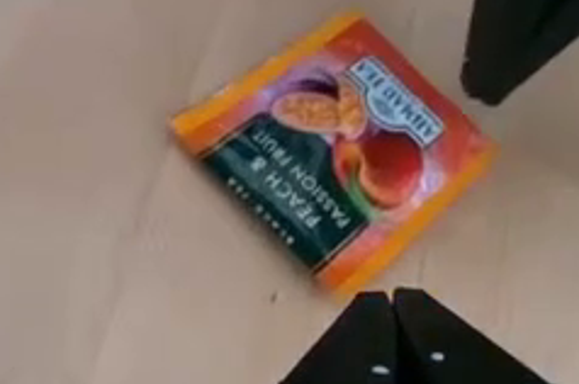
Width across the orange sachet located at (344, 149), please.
63 millimetres.
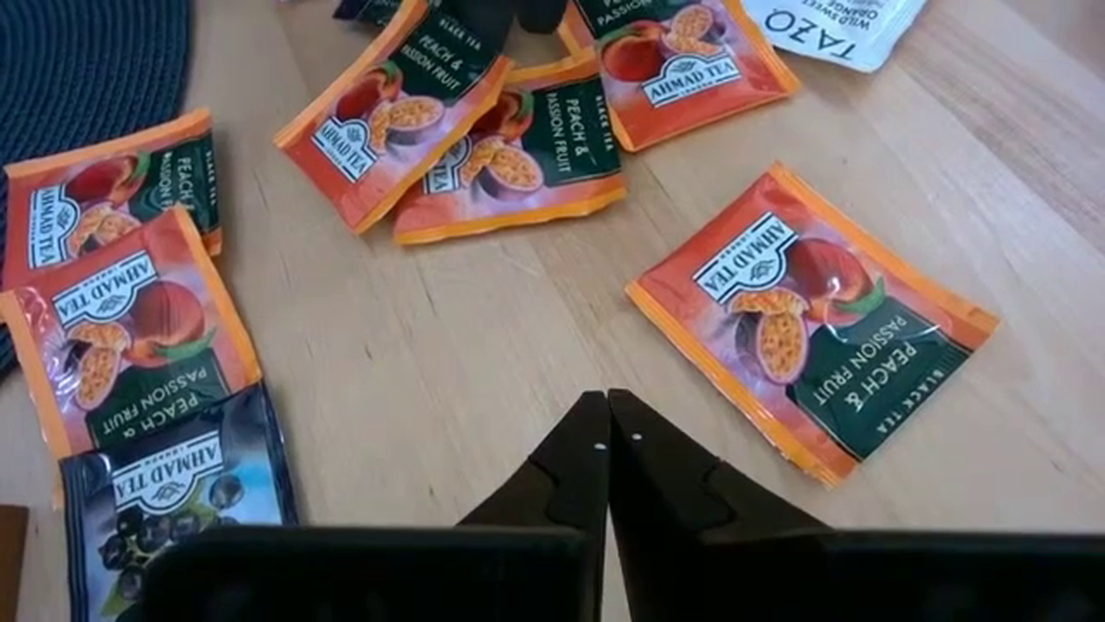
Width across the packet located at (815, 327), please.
74 millimetres.
